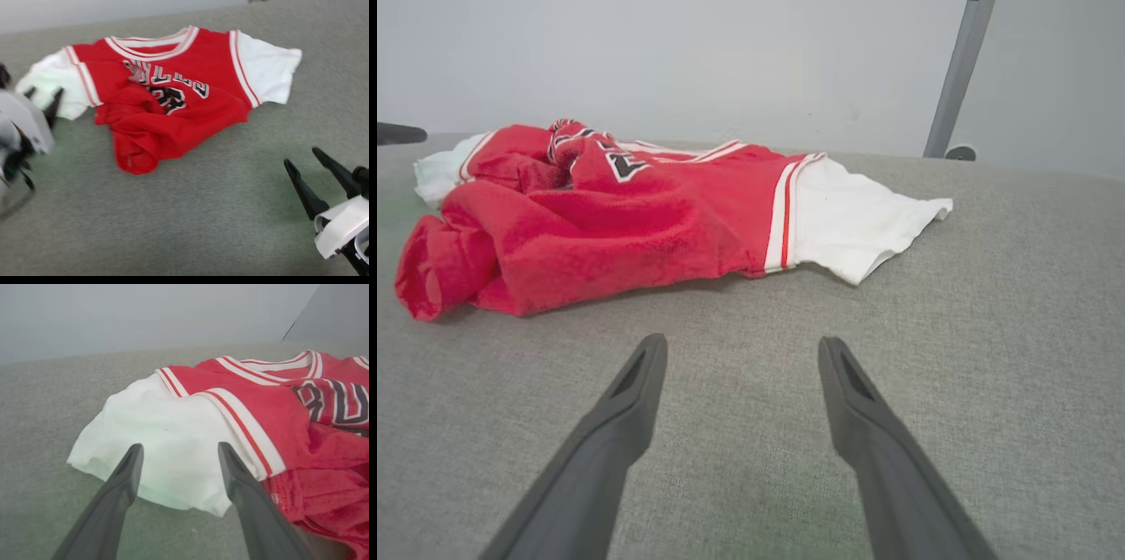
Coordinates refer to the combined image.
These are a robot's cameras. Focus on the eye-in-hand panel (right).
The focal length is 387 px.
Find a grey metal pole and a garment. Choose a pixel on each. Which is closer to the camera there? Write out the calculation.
Grey metal pole: at (953, 77), depth ≈ 47.7 cm
Garment: at (615, 217), depth ≈ 22.6 cm
Depths: 22.6 < 47.7
Answer: garment
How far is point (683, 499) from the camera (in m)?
0.17
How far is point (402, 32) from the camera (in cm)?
56.5
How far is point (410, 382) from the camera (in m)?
0.22
